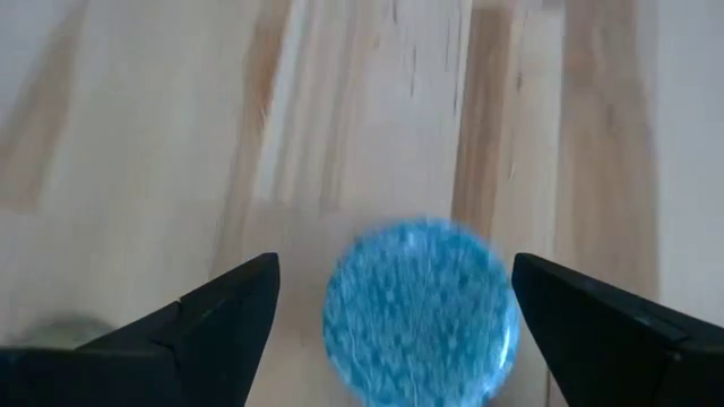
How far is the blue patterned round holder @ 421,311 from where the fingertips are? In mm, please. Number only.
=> 14
